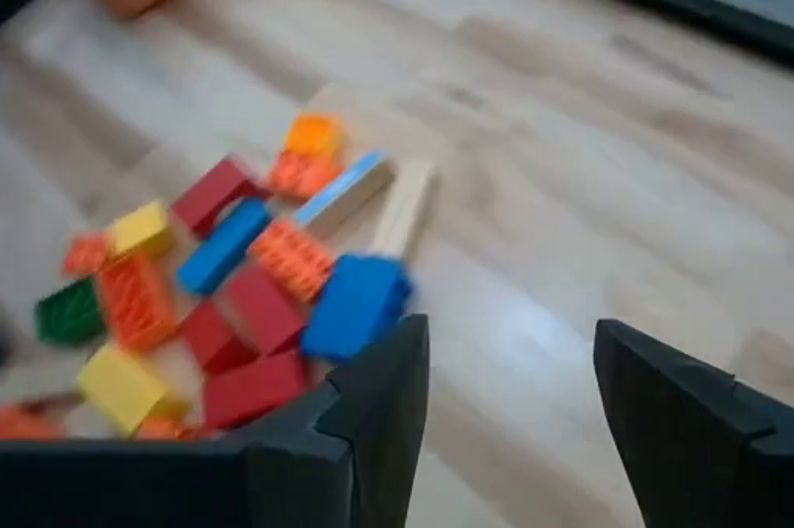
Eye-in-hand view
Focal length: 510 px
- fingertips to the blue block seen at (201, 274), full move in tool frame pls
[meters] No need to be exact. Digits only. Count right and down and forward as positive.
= -0.20, 0.08, 0.22
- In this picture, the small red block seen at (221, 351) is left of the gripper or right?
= left
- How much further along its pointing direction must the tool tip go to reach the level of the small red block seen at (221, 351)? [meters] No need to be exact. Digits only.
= 0.17
